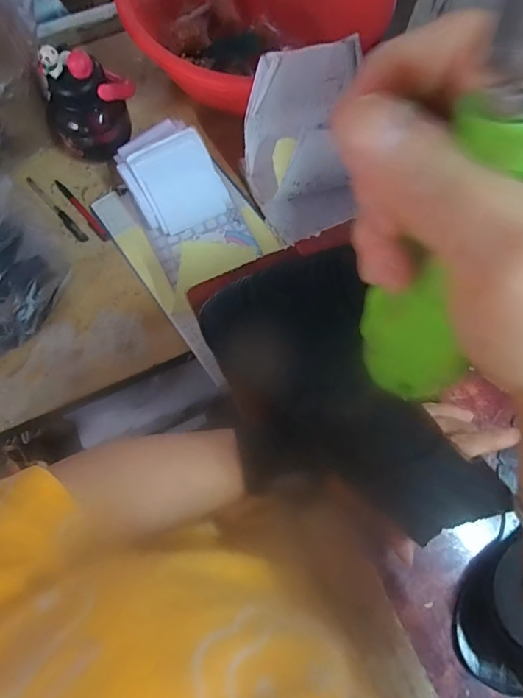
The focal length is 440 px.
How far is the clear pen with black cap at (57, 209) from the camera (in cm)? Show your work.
Edge pixels: (27, 177), (86, 242)
True size parallel to the image plane ≈ 13.5 cm
Size in the image = √((86 − 27)² + (242 − 177)²) = 88 px
Distance = focal length × true size / size in the image = 440 × 13.5 / 88 = 67.5 cm
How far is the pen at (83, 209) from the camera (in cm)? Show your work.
Edge pixels: (56, 180), (108, 240)
True size parallel to the image plane ≈ 12.3 cm
Size in the image = √((108 − 56)² + (240 − 180)²) = 79 px
Distance = focal length × true size / size in the image = 440 × 12.3 / 79 = 68.5 cm
